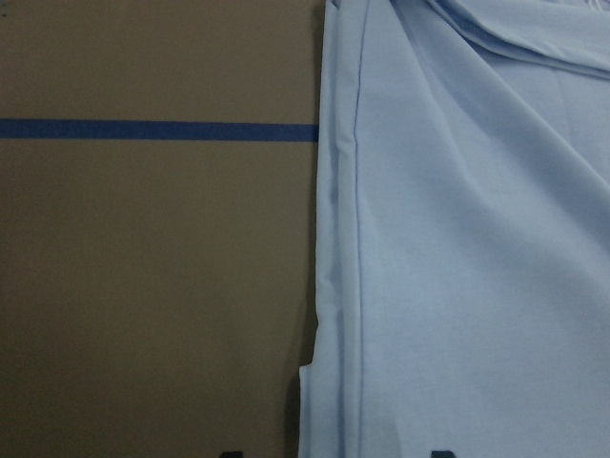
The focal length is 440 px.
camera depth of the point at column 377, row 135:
0.23 metres
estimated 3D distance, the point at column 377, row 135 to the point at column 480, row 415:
0.14 metres
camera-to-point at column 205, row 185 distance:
0.21 metres
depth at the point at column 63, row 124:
0.20 metres
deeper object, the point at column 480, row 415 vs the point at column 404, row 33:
the point at column 404, row 33
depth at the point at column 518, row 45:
0.26 metres
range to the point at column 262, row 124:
0.22 metres
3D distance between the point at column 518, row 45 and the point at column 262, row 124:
0.17 metres
